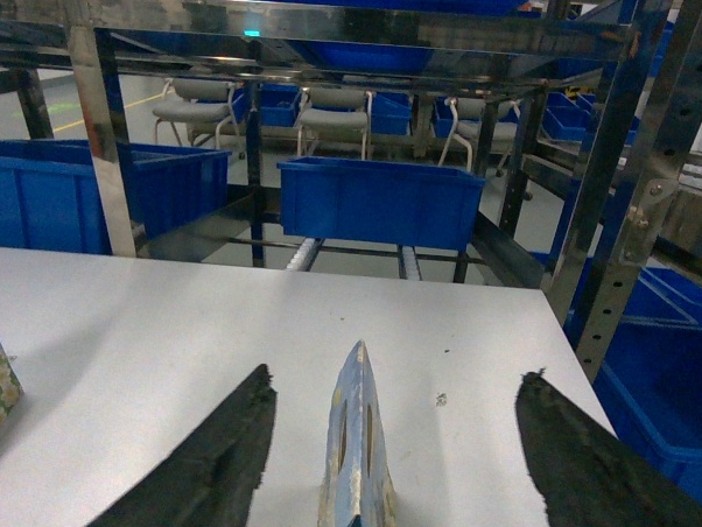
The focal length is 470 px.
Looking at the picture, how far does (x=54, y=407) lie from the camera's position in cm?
42.4

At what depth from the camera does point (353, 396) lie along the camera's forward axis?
9.89 inches

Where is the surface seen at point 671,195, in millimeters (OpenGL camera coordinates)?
(408, 87, -594)

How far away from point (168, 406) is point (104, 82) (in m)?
0.404

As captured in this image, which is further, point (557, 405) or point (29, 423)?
point (29, 423)

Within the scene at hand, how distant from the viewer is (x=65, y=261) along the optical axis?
0.663 m

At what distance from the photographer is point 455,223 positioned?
103.6 cm

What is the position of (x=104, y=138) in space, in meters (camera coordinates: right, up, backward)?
(-0.317, 0.162, -0.605)

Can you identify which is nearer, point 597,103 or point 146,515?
point 146,515

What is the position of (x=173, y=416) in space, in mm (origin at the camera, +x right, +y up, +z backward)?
(-161, -139, -421)

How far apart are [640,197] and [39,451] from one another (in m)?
0.708

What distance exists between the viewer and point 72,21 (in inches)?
21.27

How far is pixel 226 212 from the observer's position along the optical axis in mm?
1120

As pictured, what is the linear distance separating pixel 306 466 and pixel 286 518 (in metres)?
0.047

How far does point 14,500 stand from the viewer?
13.49 inches

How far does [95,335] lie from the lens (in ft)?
1.715

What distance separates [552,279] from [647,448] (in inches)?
13.28

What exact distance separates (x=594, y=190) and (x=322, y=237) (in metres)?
0.622

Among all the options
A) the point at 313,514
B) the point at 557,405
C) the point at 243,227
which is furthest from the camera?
the point at 243,227

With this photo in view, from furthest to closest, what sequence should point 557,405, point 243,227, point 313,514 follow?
point 243,227
point 313,514
point 557,405

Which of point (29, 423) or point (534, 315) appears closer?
point (29, 423)

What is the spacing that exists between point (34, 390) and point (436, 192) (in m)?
0.803

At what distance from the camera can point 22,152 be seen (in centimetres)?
106.8
